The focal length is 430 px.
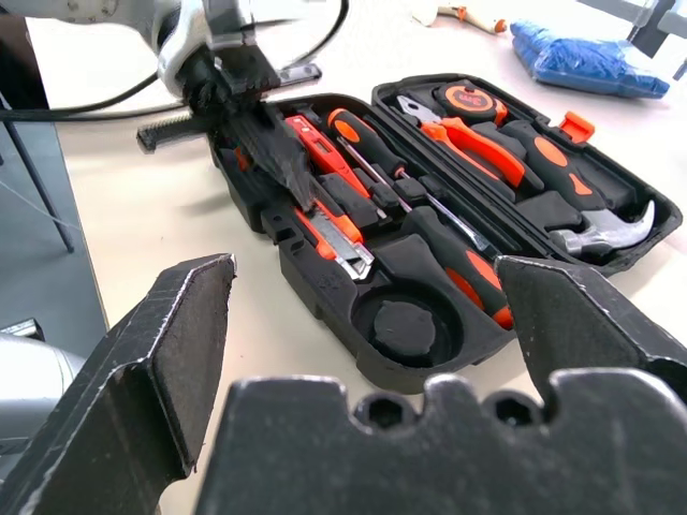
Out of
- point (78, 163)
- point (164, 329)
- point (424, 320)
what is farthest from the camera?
point (78, 163)

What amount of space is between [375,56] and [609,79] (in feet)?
0.929

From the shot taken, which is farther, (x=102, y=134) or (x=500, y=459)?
(x=102, y=134)

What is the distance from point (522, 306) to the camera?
0.297 ft

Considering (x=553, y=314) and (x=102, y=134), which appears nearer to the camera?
(x=553, y=314)

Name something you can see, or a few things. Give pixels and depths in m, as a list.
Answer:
- orange-black utility knife [334,229]: 0.256 m
- hammer [601,231]: 0.292 m

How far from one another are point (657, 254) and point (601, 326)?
337 millimetres

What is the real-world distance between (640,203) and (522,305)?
0.307 m

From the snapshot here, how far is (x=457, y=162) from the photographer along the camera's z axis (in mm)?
312

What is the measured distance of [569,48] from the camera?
0.494m

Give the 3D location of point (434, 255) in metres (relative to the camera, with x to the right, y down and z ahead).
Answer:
(0.058, 0.000, 0.259)

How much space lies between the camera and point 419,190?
0.293 meters

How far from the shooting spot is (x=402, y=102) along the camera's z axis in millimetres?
379

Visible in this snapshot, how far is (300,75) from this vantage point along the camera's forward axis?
11.68 inches

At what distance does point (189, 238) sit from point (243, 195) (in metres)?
0.043

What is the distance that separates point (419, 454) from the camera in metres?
0.042

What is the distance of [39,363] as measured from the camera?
0.367 metres

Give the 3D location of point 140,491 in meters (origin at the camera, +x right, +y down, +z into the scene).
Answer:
(-0.029, 0.034, 0.061)
